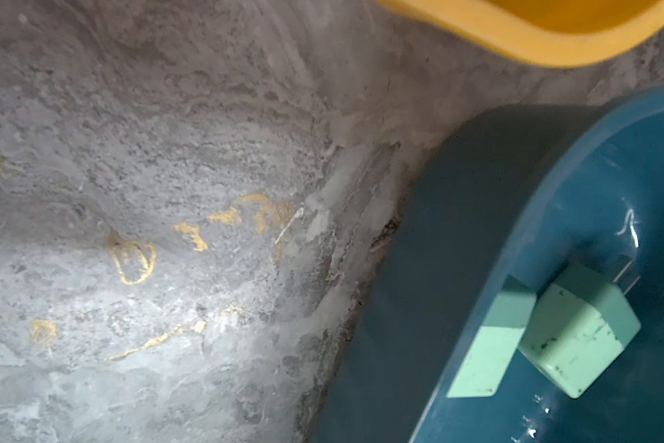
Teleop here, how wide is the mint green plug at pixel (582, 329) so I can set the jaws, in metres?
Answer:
0.046 metres
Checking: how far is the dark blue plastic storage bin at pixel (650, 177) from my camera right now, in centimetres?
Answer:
18.7 centimetres
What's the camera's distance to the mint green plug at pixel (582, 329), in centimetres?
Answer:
19.2 centimetres
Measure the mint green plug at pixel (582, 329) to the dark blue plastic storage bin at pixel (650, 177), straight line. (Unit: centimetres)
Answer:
6.5 centimetres
